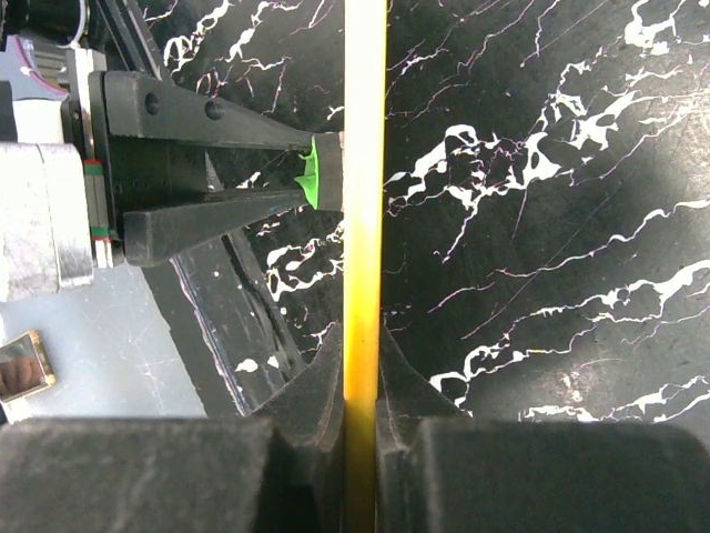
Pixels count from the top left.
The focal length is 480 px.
**Question:** Would pixel x=395, y=324 be more than 70 centimeters from the camera in this shot? True or false?
**Answer:** false

**Question:** i need the depth for pixel x=639, y=274
Measure in cm. Digits only.
**Answer:** 27.0

**Question:** Please tell me the depth of pixel x=403, y=109 as seen from the camera. Measure in cm. Digits only.
**Answer:** 32.4

**Question:** Does pixel x=331, y=32 appear deeper in the image than pixel x=133, y=413? True or false?
**Answer:** false

**Question:** Depth to pixel x=361, y=144, please. Measure in cm. Digits only.
**Answer:** 8.6

**Question:** Could you estimate how far pixel x=548, y=338 is from the camera? Measure in cm. Digits only.
**Answer:** 30.3

